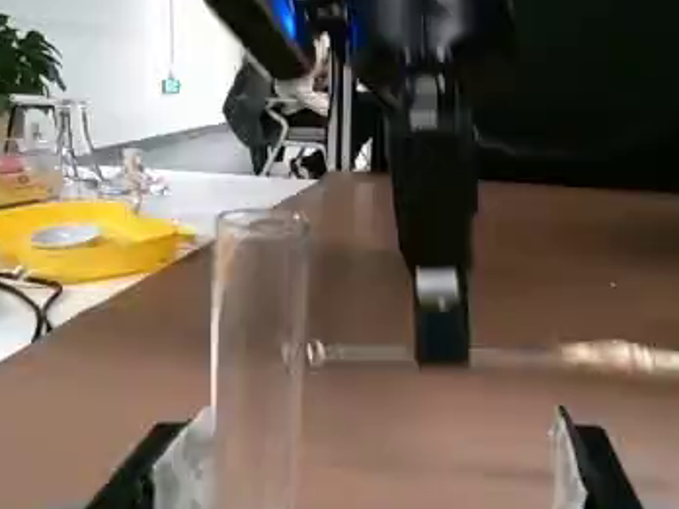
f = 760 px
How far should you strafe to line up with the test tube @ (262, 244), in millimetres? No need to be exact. left by 29 millimetres
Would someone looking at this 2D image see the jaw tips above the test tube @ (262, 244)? no
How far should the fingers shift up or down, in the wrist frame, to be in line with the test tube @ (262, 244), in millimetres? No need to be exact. up by 38 millimetres
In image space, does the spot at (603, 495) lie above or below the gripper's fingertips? below
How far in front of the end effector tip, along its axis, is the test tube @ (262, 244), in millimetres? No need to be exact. 20 millimetres
